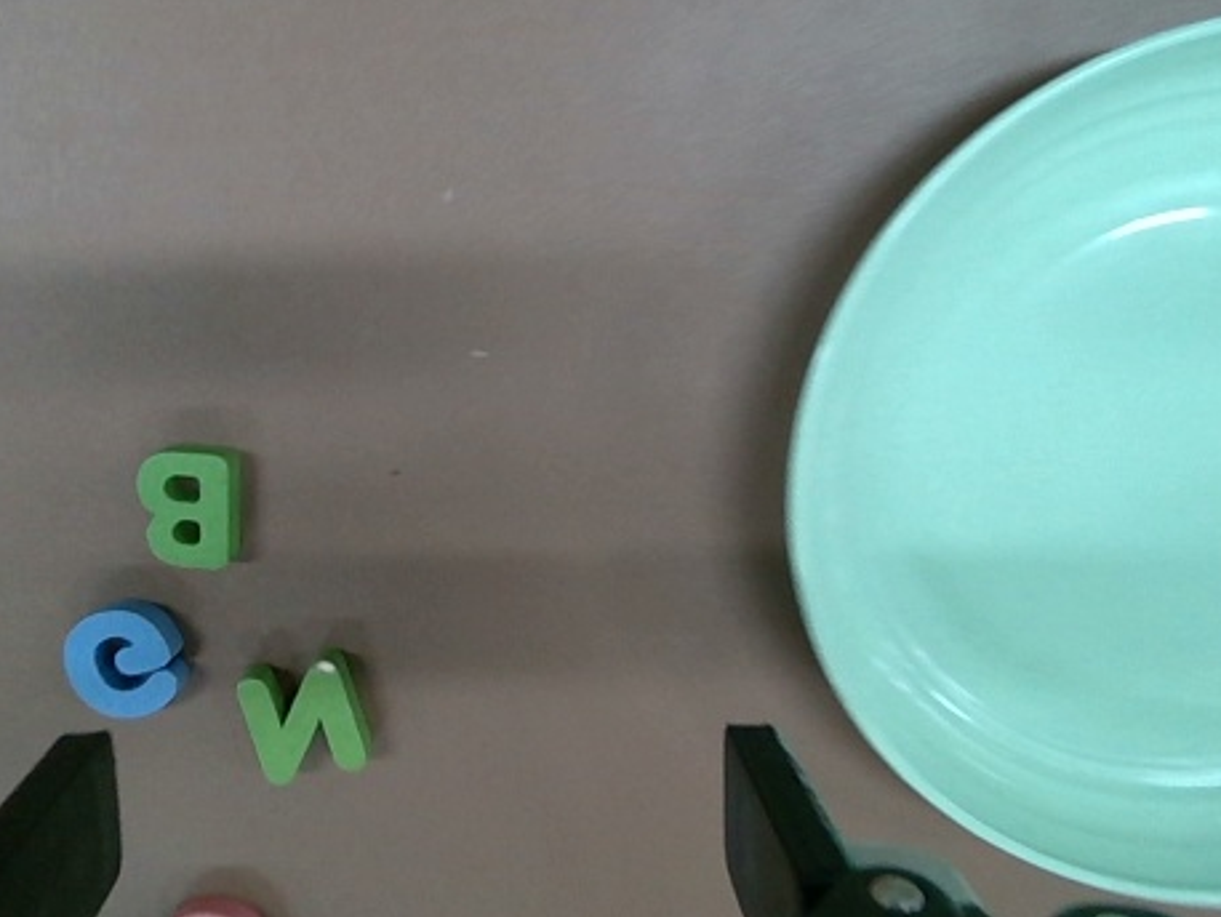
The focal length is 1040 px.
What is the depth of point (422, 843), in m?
0.28
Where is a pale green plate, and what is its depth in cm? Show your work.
Position in the image: (1065, 446)
Edge pixels: (1062, 78), (1062, 873)
Span in the image = 873 − 78 = 795 px
Physical span ≈ 17.9 cm
Distance = focal length × physical span / span in the image = 1040 × 17.9 / 795 = 23.4 cm
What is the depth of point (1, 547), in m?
0.28
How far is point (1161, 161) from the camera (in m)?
0.23
